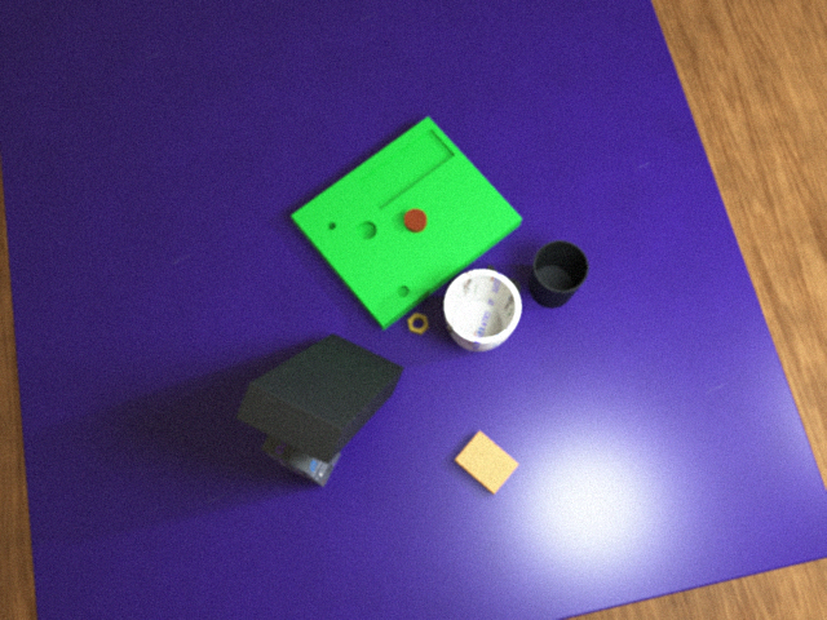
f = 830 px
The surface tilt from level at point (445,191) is 0 deg.
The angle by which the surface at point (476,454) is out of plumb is 90 deg.
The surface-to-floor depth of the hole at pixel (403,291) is 0.9 centimeters.
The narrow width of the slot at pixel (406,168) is 4.2 centimeters.
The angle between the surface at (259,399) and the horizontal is 29 deg.
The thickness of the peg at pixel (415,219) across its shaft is 2.4 centimeters.
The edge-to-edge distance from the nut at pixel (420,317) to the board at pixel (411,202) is 0.9 centimeters.
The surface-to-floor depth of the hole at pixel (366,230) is 1.1 centimeters.
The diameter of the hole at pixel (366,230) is 2.2 centimeters.
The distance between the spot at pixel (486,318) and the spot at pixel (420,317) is 6.9 centimeters.
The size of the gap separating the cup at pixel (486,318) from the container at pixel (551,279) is 2.6 centimeters.
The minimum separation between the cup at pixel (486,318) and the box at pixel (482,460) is 8.0 centimeters.
